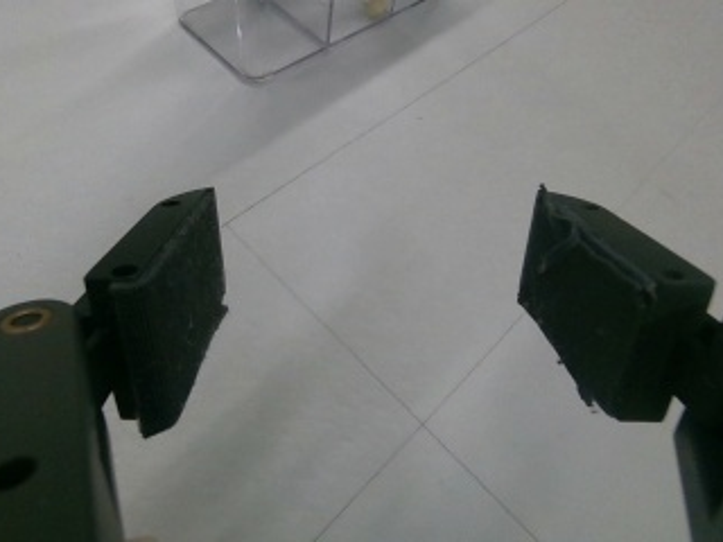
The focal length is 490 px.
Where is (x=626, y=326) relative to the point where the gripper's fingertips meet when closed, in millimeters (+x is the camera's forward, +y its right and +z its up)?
(-28, 42, -13)

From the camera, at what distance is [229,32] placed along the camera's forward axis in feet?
0.716

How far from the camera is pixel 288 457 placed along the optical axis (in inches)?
5.24

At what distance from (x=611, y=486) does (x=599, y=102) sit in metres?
0.167

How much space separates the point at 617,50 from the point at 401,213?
6.36 inches

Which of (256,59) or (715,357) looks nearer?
(715,357)

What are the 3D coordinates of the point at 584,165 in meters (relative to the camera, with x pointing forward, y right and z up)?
(0.206, 0.092, 0.043)

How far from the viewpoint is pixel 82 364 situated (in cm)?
6.4

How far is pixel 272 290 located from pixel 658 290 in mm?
111

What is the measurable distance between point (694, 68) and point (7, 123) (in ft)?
1.023

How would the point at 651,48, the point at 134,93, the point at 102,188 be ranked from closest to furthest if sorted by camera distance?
the point at 102,188 → the point at 134,93 → the point at 651,48

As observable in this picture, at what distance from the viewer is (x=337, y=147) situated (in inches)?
7.57

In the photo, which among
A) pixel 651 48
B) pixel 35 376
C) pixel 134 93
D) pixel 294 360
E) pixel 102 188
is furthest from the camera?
pixel 651 48

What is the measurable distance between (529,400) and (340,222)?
85 millimetres

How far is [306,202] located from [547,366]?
0.324 feet

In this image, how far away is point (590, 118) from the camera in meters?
0.222

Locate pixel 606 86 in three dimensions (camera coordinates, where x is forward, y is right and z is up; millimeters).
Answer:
(235, 115, 87)

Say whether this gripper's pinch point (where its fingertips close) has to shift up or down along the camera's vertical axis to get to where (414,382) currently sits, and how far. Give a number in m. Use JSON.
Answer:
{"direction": "down", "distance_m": 0.038}

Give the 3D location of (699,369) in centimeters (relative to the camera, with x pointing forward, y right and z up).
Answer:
(7.6, 5.1, -1.5)

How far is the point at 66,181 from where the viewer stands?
167 millimetres

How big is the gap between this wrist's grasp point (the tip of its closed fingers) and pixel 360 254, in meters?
0.062

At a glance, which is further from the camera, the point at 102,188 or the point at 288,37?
the point at 288,37

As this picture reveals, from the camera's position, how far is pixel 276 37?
0.219 m

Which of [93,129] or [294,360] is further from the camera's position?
[93,129]

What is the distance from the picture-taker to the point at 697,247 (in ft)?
0.631

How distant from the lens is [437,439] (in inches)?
5.58

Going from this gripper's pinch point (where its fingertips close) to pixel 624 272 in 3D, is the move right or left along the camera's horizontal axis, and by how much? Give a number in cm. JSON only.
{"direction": "right", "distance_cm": 4.2}
